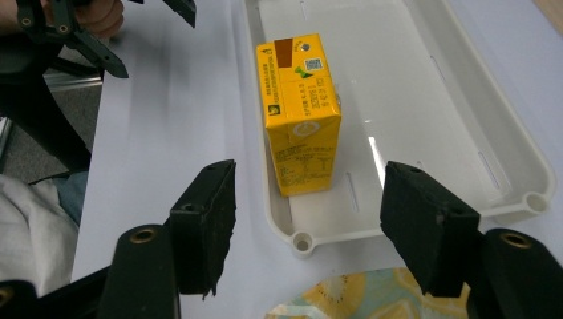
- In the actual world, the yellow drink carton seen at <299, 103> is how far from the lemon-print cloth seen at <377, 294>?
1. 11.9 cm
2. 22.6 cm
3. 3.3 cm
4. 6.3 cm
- 1.
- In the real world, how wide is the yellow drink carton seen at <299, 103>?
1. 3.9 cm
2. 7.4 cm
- 1.
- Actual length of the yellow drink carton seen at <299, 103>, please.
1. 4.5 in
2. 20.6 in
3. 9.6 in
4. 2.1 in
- 1.
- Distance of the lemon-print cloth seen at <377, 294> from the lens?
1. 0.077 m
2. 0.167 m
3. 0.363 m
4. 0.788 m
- 2.
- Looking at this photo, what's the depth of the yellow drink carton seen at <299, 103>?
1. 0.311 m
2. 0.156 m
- 2.
